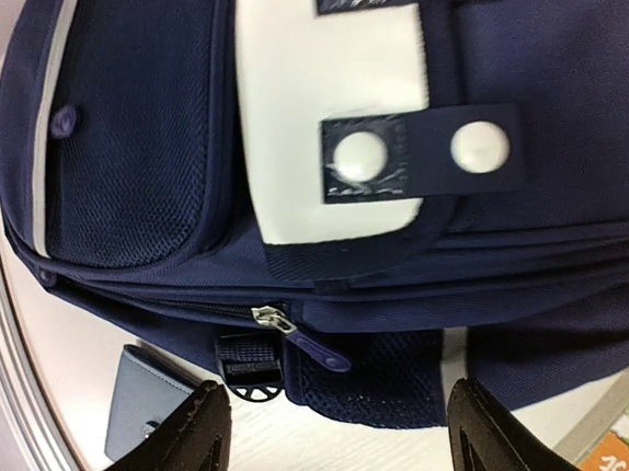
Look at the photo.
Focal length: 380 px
Operator: Can you tell if your hand is to the left of the black buckle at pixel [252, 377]? Return a boolean.
Robot: false
Operator: In terms of horizontal position, is the gripper to the right of the bag at pixel [296, 174]? Return a boolean.
Robot: true
Operator: Should the gripper move down or up in the image if it needs to close in on the bag at pixel [296, 174]?
Robot: up
Operator: In image coordinates, must the black buckle move up or down to reach the bag at pixel [296, 174]?
Robot: up
Operator: Would the fingertips end up short of the black buckle if the gripper moved forward exactly 3 inches? Return a boolean.
Robot: false
